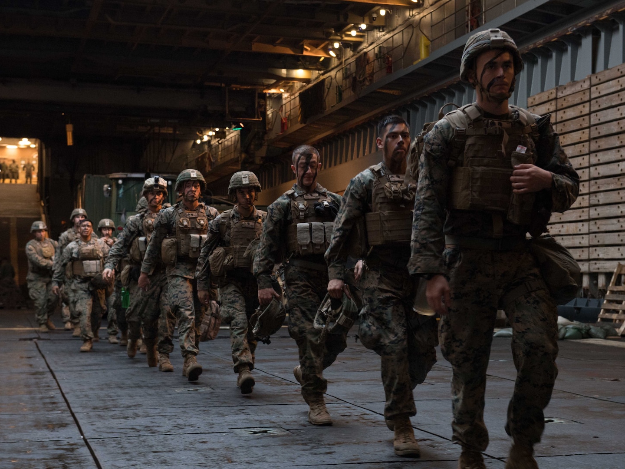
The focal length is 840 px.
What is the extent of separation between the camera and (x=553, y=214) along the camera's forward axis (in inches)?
666

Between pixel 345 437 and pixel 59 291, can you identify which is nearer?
pixel 345 437

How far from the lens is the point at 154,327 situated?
10.5m

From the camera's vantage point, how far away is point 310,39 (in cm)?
2680

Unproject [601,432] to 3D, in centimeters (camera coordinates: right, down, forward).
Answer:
(199, 136, 578)

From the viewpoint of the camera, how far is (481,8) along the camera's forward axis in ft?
64.6

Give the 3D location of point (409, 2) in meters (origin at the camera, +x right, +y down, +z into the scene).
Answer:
(2.66, -6.38, 23.10)

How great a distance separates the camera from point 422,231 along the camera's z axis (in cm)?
406

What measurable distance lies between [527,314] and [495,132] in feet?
2.95

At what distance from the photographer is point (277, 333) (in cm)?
1715

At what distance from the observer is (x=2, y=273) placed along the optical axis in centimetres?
3205

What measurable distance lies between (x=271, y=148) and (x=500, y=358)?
24.3 meters

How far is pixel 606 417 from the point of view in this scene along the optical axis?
6.40m

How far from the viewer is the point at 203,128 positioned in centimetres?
4219

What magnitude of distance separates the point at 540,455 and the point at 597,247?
11643mm

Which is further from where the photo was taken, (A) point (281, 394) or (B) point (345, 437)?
(A) point (281, 394)

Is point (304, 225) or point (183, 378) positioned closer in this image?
point (304, 225)

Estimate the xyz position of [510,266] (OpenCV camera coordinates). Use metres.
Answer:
(0.97, 0.16, 4.13)

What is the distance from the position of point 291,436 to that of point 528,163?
8.70 feet

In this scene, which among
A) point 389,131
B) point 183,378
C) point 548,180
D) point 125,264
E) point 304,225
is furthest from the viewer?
point 125,264

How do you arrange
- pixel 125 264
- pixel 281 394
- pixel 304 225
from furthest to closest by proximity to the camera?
pixel 125 264 > pixel 281 394 > pixel 304 225

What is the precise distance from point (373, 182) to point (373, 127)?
21747 mm

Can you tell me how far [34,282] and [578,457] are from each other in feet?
52.5
